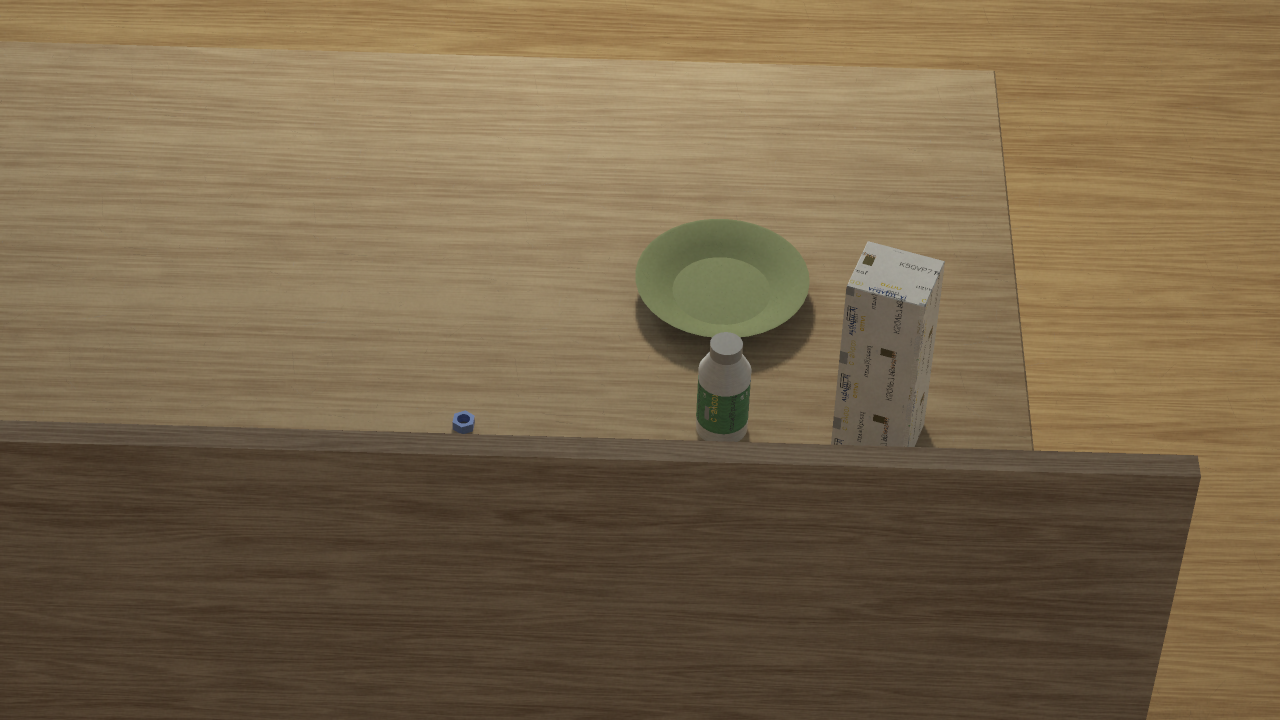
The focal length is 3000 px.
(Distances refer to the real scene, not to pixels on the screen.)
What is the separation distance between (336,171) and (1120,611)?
119.3cm

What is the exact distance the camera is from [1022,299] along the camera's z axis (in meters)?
3.86

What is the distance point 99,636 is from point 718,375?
75.7cm

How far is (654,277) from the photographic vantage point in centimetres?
294.7

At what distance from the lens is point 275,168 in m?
3.07

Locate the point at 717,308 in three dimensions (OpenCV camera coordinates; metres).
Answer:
(0.076, -0.050, 2.931)

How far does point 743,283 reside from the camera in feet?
9.70

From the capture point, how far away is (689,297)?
2.94 metres

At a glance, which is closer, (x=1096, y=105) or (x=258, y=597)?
(x=258, y=597)

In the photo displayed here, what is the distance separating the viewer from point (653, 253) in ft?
9.72

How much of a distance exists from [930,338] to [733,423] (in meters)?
0.20

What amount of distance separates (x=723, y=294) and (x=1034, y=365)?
36.77 inches

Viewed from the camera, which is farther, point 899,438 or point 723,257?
point 723,257

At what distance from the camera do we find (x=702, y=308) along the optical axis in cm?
293.0

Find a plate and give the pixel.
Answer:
[722, 278]

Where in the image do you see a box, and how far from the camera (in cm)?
[887,348], 269.0 cm

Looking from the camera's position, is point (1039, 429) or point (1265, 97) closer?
point (1039, 429)

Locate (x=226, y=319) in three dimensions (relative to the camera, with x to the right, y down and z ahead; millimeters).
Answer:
(-401, -39, 2910)

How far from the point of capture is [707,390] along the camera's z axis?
2.76 meters
